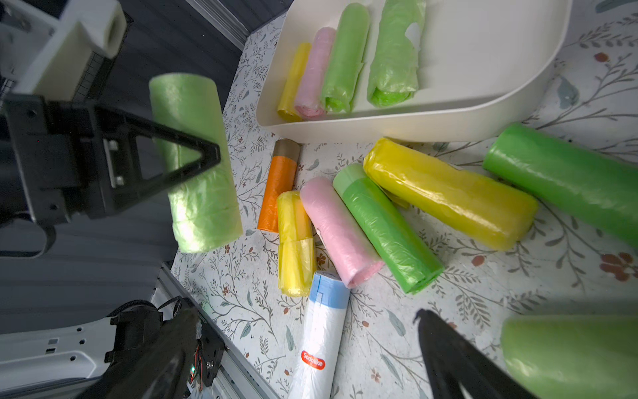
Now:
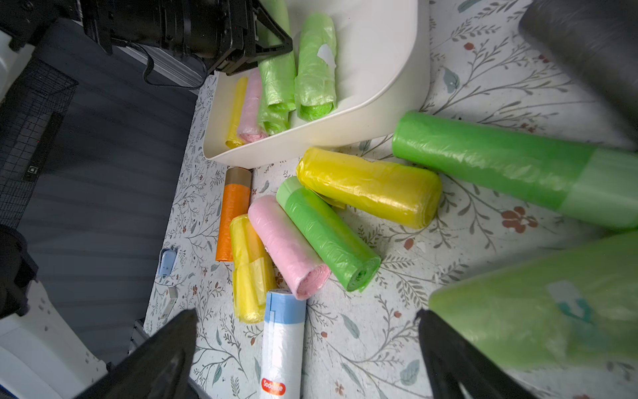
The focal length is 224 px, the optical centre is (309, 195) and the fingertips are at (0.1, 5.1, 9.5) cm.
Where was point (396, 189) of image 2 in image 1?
[488, 206]
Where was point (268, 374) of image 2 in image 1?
[309, 348]
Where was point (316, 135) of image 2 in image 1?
[394, 127]
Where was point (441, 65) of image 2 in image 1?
[558, 73]
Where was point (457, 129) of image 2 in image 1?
[578, 158]
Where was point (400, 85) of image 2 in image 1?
[517, 97]
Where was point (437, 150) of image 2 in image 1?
[547, 176]
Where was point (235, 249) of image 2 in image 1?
[282, 224]
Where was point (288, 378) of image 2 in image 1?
[328, 356]
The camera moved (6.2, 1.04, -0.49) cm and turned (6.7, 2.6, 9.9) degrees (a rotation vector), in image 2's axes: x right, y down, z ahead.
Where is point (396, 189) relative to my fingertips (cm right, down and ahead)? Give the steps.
Match in image 1: (488, 206)
Lens distortion: small
Corrected for the turn = (488, 206) rotated by (-6.7, -2.6, -9.9) degrees = (474, 202)
Parallax in x = 474 - 396 = 78 px
Pixels from centre = 474 - 309 = 165 px
Depth = (focal length · move right - pixels from centre · move ahead) / parallax = (224 · 6.2 - 165 · (-0.49)) / 78 = (1388.8 - (-80.85)) / 78 = 1469.65 / 78 = 18.8 cm
Right of the camera = (x - centre x) · depth / focal length = (396 - 309) · 18.8 / 224 = 7.3 cm
Down from the camera = (y - centre y) · depth / focal length = (189 - 195) · 18.8 / 224 = -0.5 cm
From the fingertips = (right, down, depth) - fingertips = (7.3, -0.5, 18.8) - (0.1, 5.1, 9.5) = (7.2, -5.6, 9.3) cm
Between the fingers? no
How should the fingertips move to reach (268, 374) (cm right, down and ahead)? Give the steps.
Match in image 1: (309, 348)
Lens distortion: small
Corrected for the turn = (309, 348) rotated by (-6.7, -2.6, -9.9) degrees = (330, 388)
Parallax in x = 330 - 268 = 62 px
Pixels from centre = 330 - 309 = 21 px
Depth = (focal length · move right - pixels from centre · move ahead) / parallax = (224 · 6.2 - 21 · (-0.49)) / 62 = (1388.8 - (-10.29)) / 62 = 1399.09 / 62 = 22.6 cm
Right of the camera ≈ -4.0 cm
Down from the camera ≈ 16.9 cm
From the fingertips = (right, down, depth) - fingertips = (-4.0, 16.9, 22.6) - (0.1, 5.1, 9.5) = (-4.1, 11.8, 13.1) cm
Between the fingers? no
